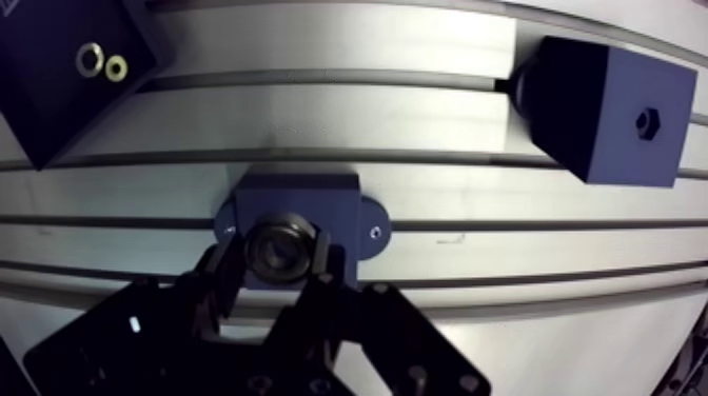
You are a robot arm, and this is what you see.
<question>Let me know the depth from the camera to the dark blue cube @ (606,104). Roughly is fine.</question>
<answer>169 mm</answer>
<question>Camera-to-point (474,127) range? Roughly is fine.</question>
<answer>246 mm</answer>
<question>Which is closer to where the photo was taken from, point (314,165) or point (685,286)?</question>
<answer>Point (314,165)</answer>
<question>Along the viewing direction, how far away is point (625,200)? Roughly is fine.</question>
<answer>274 mm</answer>
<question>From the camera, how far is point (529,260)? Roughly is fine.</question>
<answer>292 mm</answer>
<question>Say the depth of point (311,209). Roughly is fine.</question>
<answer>240 mm</answer>
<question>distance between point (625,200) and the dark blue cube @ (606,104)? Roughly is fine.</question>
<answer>149 mm</answer>
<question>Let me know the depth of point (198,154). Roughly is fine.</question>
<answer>256 mm</answer>
